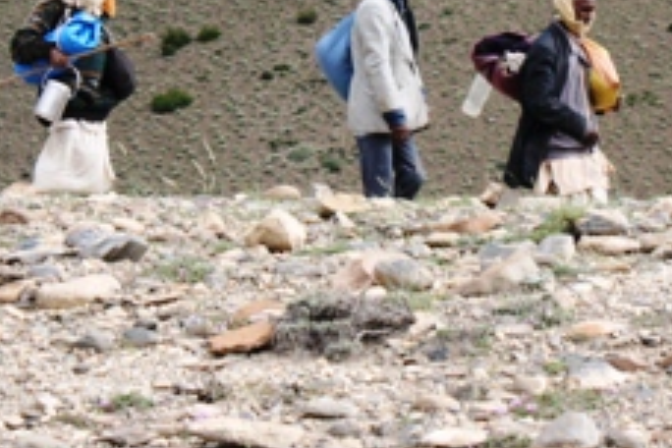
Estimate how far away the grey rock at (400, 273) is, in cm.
867.2
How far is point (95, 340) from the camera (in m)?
7.94
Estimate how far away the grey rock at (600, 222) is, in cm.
956.2
